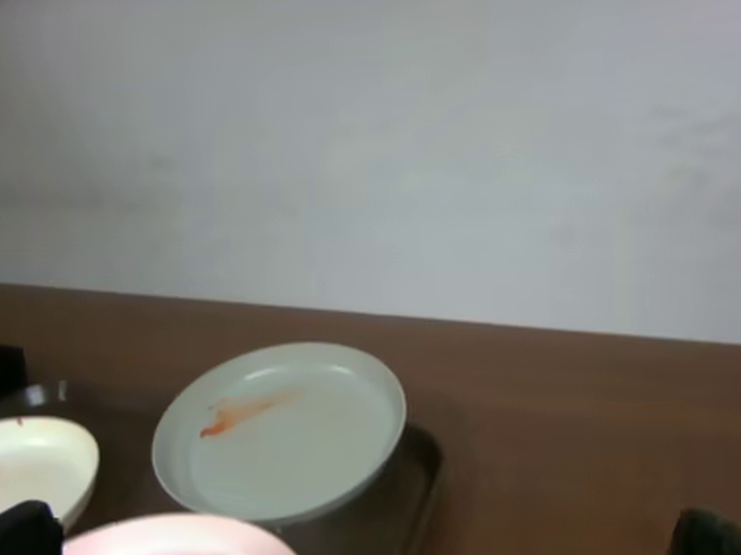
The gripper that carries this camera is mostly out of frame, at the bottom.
How far in front of the end effector tip, along its axis, is the tray @ [406, 493]? A rough figure will do.
Answer:
27 cm
How far must I translate sideways so my jaws align with the tray @ [406, 493]? A rough figure will do.
Answer:
right by 3 cm
How far does the TCP still need to travel forward to reach the level of the back plate @ [283, 430]? A rough figure will do.
Answer:
34 cm
How far left or right should I steer the arm to line up with the back plate @ [283, 430]? A rough figure will do.
Answer:
left by 6 cm
